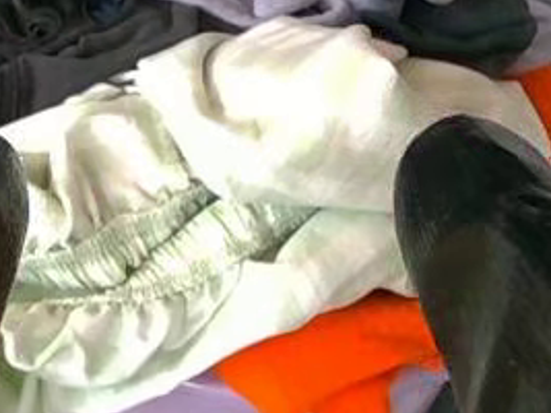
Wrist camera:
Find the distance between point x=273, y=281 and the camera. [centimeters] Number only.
29.4
